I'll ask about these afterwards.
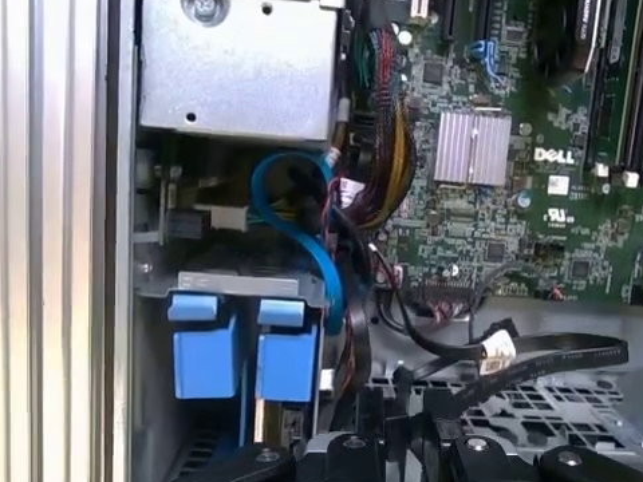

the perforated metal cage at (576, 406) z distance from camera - 32cm
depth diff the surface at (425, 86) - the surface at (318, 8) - 14cm
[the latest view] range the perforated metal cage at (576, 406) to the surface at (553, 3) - 24cm
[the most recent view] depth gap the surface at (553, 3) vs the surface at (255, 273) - 6cm
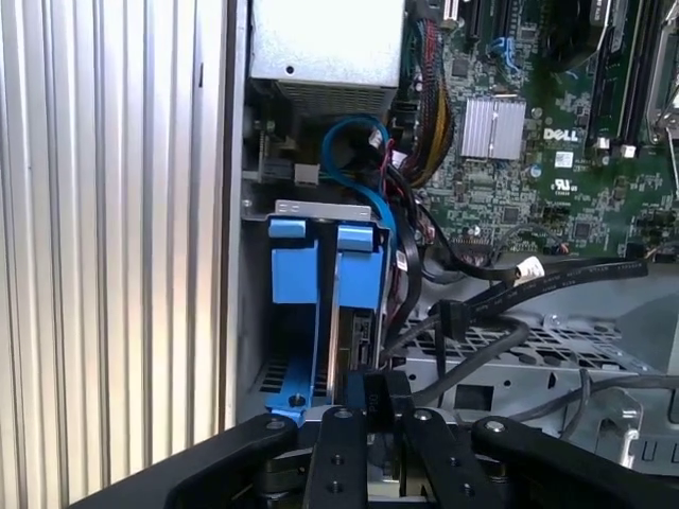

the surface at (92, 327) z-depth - 36cm
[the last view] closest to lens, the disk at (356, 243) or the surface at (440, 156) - the disk at (356, 243)
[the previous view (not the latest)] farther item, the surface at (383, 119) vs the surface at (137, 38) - the surface at (383, 119)
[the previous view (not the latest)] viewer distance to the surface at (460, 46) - 31cm
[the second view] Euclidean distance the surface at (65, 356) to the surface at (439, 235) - 34cm
